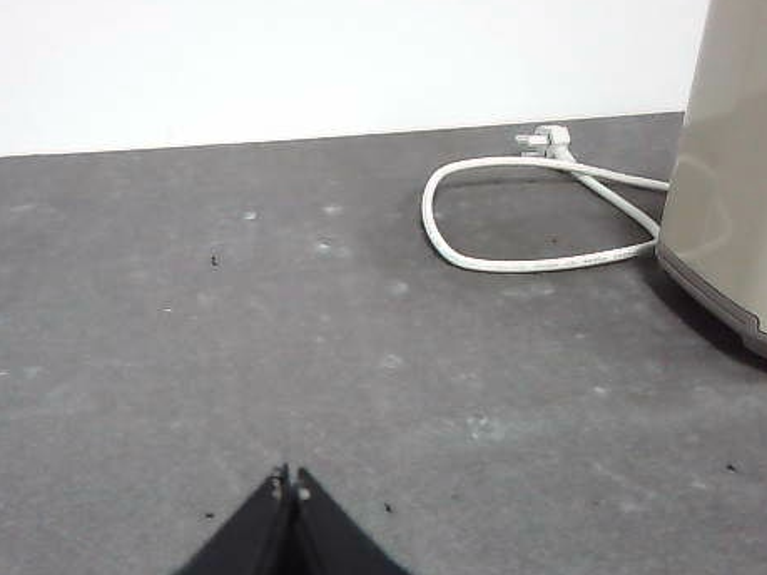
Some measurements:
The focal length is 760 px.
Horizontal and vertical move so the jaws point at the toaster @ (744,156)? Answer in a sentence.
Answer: You'd go 21.5 cm to the right and 2.7 cm up.
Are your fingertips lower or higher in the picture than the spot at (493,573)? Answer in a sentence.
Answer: The fingertips are higher in the picture.
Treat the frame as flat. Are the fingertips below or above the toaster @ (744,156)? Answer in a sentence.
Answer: In the frame, the fingertips are below the toaster @ (744,156).
